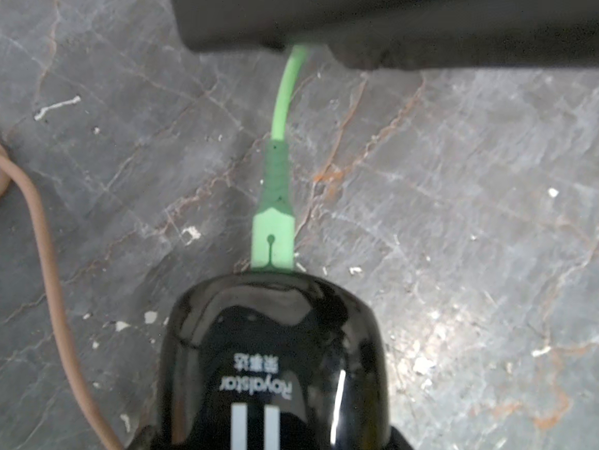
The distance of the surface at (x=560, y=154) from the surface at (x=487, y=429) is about 4 in.
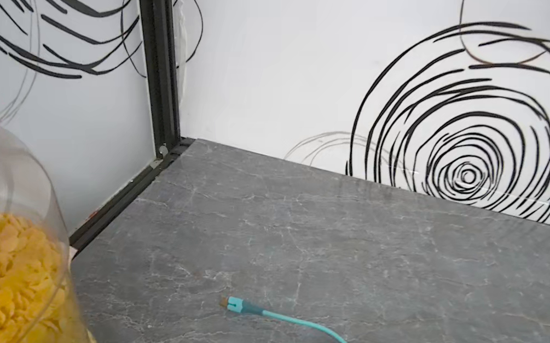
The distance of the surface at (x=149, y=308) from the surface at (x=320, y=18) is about 15 in.
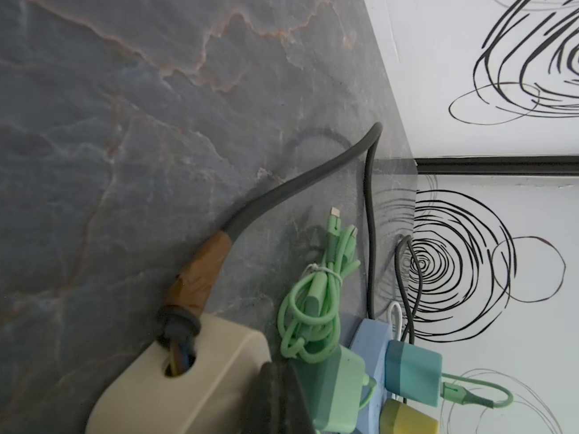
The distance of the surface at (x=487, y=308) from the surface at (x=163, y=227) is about 28 in.
